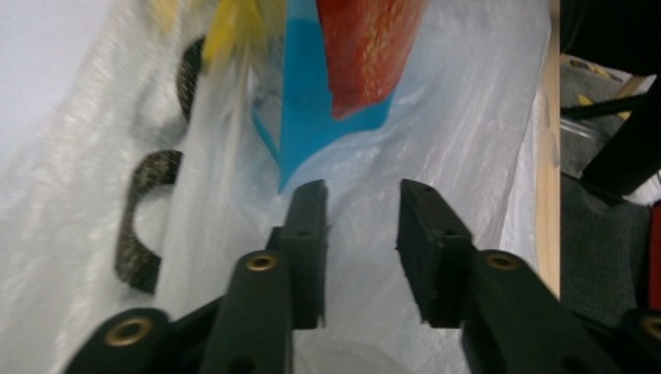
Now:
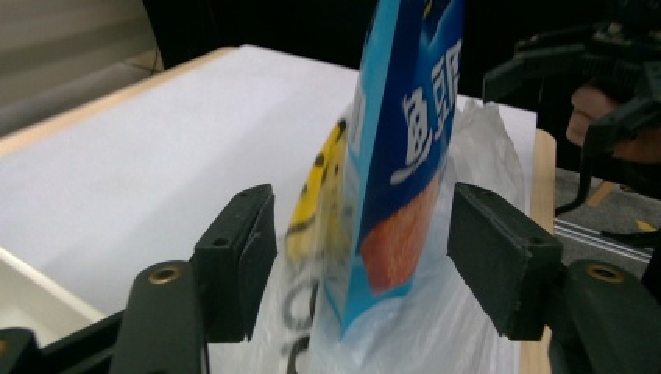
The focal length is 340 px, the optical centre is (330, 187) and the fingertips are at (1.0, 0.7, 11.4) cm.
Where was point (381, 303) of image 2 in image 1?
[342, 139]
